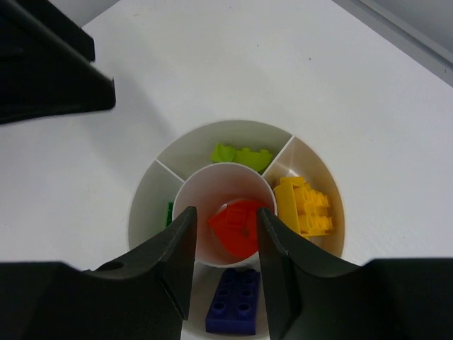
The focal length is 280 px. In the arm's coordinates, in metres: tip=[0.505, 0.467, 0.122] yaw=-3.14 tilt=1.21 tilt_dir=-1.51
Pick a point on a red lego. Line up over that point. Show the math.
Red lego: pixel (238, 227)
Spot straight below the gripper: (237, 227)
Gap right in the picture ≈ 0.000 m
Gap up in the picture ≈ 0.000 m
Picture right, in the arm's axes = (cos(yaw), sin(yaw)) = (cos(-3.14), sin(-3.14)) = (-1.000, -0.002)
Picture up, in the arm's axes = (-sin(yaw), cos(yaw)) = (0.002, -1.000)
Move = gap right × picture right + gap up × picture up = 0.000 × (-1.000, -0.002) + 0.000 × (0.002, -1.000) = (0.000, 0.000) m
Goal = tip + move = (0.505, 0.467) + (0.000, 0.000) = (0.505, 0.467) m
Distance to move = √(0.000² + 0.000²) = 0.000 m
Lined up before the move (within 0.02 m)? 0.000 < 0.02, so yes
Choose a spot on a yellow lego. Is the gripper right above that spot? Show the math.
Yellow lego: pixel (304, 206)
Spot straight below the gripper: (237, 227)
Gap right in the picture ≈ 0.043 m
Gap up in the picture ≈ 0.007 m
Picture right, in the arm's axes = (cos(yaw), sin(yaw)) = (cos(-3.14), sin(-3.14)) = (-1.000, -0.002)
Picture up, in the arm's axes = (-sin(yaw), cos(yaw)) = (0.002, -1.000)
Move = gap right × picture right + gap up × picture up = 0.043 × (-1.000, -0.002) + 0.007 × (0.002, -1.000) = (-0.043, -0.007) m
Goal = tip + move = (0.505, 0.467) + (-0.043, -0.007) = (0.462, 0.460) m
Distance to move = √((-0.043)² + (-0.007)²) = 0.044 m
Lined up (within 0.02 m)? 0.044 ≥ 0.02, so no
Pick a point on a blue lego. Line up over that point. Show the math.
Blue lego: pixel (234, 300)
Spot straight below the gripper: (237, 227)
Gap right in the picture ≈ -0.004 m
Gap up in the picture ≈ -0.047 m
Picture right, in the arm's axes = (cos(yaw), sin(yaw)) = (cos(-3.14), sin(-3.14)) = (-1.000, -0.002)
Picture up, in the arm's axes = (-sin(yaw), cos(yaw)) = (0.002, -1.000)
Move = gap right × picture right + gap up × picture up = -0.004 × (-1.000, -0.002) + (-0.047) × (0.002, -1.000) = (0.004, 0.047) m
Goal = tip + move = (0.505, 0.467) + (0.004, 0.047) = (0.509, 0.514) m
Distance to move = √(0.004² + 0.047²) = 0.047 m
Lined up before the move (within 0.02 m)? 0.047 ≥ 0.02, so no
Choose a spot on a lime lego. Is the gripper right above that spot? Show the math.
Lime lego: pixel (241, 154)
Spot straight below the gripper: (237, 227)
Gap right in the picture ≈ 0.001 m
Gap up in the picture ≈ 0.065 m
Picture right, in the arm's axes = (cos(yaw), sin(yaw)) = (cos(-3.14), sin(-3.14)) = (-1.000, -0.002)
Picture up, in the arm's axes = (-sin(yaw), cos(yaw)) = (0.002, -1.000)
Move = gap right × picture right + gap up × picture up = 0.001 × (-1.000, -0.002) + 0.065 × (0.002, -1.000) = (-0.001, -0.065) m
Goal = tip + move = (0.505, 0.467) + (-0.001, -0.065) = (0.504, 0.402) m
Distance to move = √((-0.001)² + (-0.065)²) = 0.065 m
Lined up (within 0.02 m)? 0.065 ≥ 0.02, so no
